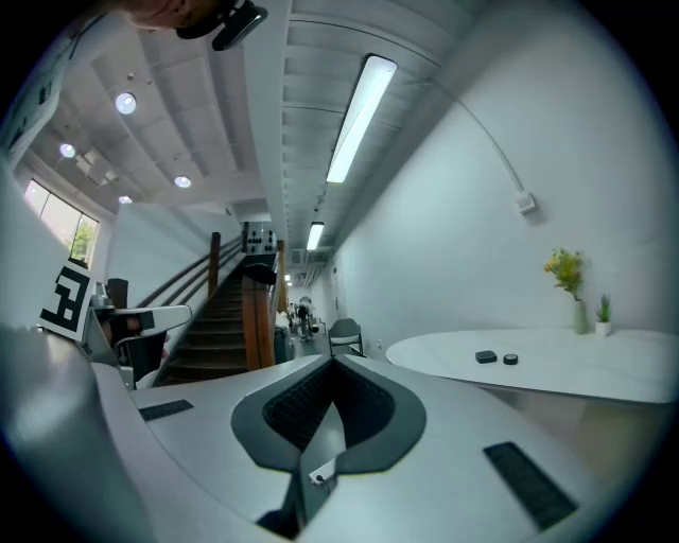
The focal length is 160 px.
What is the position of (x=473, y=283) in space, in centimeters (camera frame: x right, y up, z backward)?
(85.1, -6.1, -80.2)

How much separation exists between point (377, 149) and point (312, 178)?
2.971 feet

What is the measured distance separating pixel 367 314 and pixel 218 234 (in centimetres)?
343.8

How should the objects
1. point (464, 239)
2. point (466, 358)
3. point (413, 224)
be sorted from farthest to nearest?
point (413, 224)
point (464, 239)
point (466, 358)

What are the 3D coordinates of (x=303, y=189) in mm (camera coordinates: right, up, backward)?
(-449, 1225, -2144)

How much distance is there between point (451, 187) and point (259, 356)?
1699 mm

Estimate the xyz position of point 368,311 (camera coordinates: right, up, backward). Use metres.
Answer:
(0.513, -0.573, -2.373)

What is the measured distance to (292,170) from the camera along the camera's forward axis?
1.753 meters

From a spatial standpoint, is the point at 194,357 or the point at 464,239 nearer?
the point at 464,239

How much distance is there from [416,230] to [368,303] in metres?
1.368

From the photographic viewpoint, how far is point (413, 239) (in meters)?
1.343

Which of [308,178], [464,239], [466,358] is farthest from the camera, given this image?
[308,178]

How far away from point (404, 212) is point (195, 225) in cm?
322.2

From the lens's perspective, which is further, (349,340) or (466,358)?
(349,340)

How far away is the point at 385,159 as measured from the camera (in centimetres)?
158.5

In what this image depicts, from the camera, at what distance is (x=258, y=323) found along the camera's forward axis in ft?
3.066

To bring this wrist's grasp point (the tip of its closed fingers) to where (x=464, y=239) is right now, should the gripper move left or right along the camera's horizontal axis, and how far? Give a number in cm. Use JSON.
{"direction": "right", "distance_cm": 83.4}

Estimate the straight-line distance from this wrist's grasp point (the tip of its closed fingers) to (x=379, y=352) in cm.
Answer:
231.9

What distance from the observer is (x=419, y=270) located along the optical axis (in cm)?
129.3

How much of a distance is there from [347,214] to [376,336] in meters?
2.264

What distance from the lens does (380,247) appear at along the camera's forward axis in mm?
1932

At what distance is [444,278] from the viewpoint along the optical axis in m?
1.037

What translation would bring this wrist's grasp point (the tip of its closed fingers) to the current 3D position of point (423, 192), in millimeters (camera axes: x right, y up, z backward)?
(742, 726, -1037)

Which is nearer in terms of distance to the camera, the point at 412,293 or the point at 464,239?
the point at 464,239

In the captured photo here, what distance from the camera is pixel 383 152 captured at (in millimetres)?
1580

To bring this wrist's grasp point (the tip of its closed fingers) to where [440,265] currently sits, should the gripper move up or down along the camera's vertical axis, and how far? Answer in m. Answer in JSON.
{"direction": "up", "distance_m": 0.113}

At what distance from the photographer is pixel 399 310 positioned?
5.302ft
